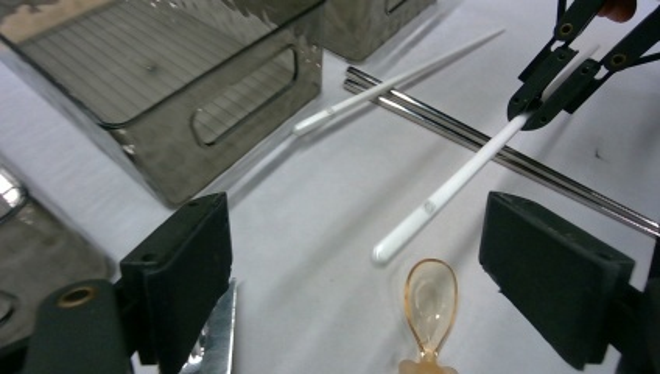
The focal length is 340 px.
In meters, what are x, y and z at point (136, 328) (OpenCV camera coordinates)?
(-0.036, 0.026, 0.063)

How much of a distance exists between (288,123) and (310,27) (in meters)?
0.070

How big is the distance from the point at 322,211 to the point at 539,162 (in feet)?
0.517

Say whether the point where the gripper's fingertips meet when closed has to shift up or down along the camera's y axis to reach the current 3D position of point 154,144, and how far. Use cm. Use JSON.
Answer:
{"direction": "up", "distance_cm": 2.9}

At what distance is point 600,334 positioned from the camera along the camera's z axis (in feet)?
0.209

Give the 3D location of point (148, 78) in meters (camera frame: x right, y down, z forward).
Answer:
(-0.150, -0.090, 0.279)

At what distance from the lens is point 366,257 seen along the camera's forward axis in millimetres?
198

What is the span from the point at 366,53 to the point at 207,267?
0.261 m

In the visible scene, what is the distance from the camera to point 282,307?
0.595 ft

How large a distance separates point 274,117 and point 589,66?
0.182 meters

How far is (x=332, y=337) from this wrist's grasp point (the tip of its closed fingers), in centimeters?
9.2

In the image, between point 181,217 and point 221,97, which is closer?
point 181,217

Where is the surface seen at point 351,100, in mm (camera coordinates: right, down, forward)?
(16, -65, 253)

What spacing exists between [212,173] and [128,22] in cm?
21.9

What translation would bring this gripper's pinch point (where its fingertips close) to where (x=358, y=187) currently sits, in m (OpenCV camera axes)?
(0.010, -0.007, 0.112)

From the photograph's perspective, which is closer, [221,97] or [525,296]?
[525,296]

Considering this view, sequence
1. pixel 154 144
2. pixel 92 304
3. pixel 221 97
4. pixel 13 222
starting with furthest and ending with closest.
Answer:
pixel 221 97 → pixel 154 144 → pixel 13 222 → pixel 92 304

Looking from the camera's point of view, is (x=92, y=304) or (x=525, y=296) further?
(x=525, y=296)

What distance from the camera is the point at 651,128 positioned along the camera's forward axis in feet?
0.856

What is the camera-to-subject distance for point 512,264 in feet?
0.276

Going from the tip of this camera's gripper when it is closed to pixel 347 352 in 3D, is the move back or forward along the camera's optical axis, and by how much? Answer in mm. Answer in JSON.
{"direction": "forward", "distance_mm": 56}

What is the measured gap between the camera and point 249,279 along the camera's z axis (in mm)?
190

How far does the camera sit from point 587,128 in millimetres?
260

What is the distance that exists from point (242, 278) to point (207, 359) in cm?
4.4

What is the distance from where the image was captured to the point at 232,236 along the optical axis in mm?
204

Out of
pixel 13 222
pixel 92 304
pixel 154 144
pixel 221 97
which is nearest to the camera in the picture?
pixel 92 304

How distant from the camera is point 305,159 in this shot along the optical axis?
238mm
